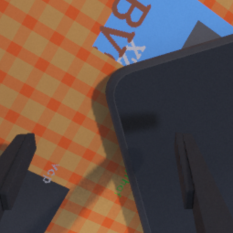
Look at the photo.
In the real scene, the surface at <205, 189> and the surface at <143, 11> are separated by 7.1 centimeters, point to point.
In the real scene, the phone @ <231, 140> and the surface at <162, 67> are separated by 4.1 centimeters, point to point.
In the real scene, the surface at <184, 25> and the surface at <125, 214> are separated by 7.7 centimeters, point to point.
